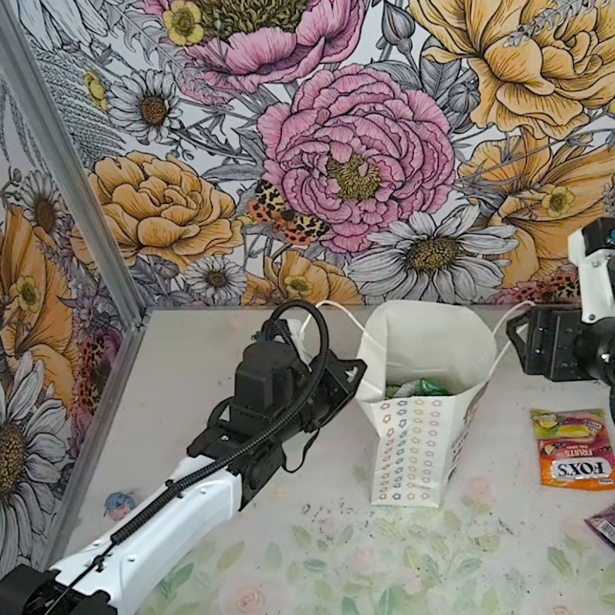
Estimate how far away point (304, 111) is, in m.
0.952
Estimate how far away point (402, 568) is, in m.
0.890
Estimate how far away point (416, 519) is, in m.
0.943
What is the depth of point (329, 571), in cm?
88.8
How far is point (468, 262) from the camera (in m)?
1.189
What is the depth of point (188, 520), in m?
0.525
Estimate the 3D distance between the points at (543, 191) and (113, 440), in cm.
88.7
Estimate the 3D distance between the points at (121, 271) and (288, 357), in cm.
70.9
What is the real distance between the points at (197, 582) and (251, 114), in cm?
73.9
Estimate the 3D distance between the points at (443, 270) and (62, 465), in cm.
79.4
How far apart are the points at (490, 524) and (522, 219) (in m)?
0.564
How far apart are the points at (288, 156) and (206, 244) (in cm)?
26.5
